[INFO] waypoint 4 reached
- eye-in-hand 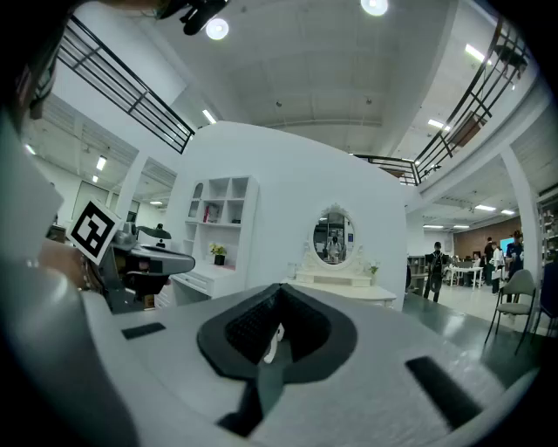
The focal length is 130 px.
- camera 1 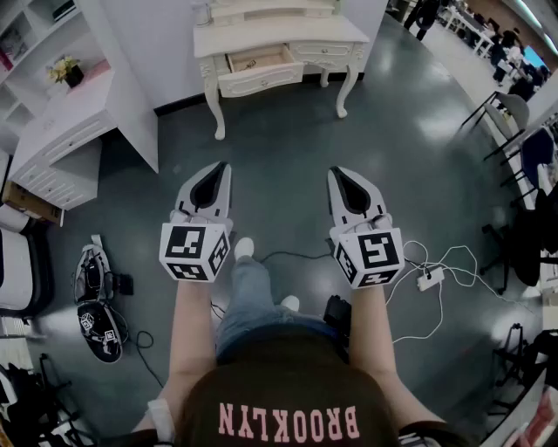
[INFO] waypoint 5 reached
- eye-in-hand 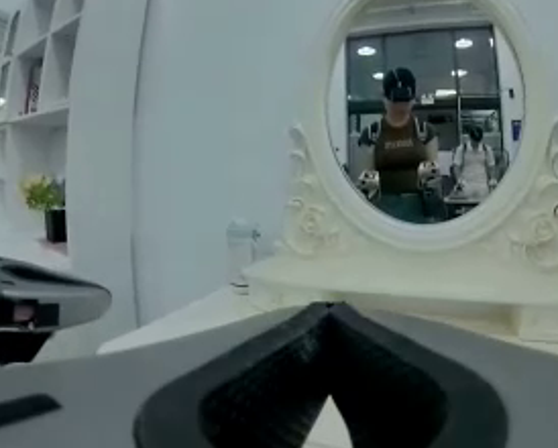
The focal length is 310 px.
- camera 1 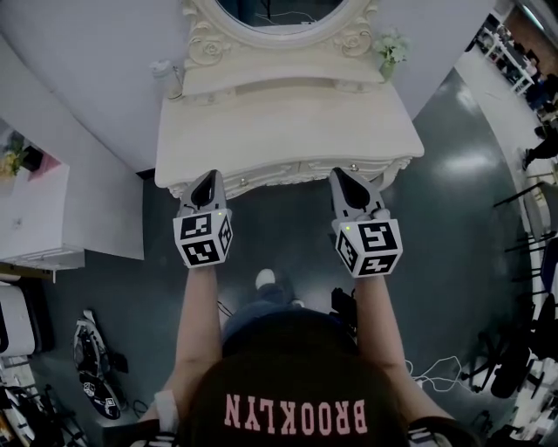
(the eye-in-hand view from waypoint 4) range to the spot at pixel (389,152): 4.13 m
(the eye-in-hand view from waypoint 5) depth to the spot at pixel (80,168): 0.92 m
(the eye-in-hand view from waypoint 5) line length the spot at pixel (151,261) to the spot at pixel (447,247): 0.95 m
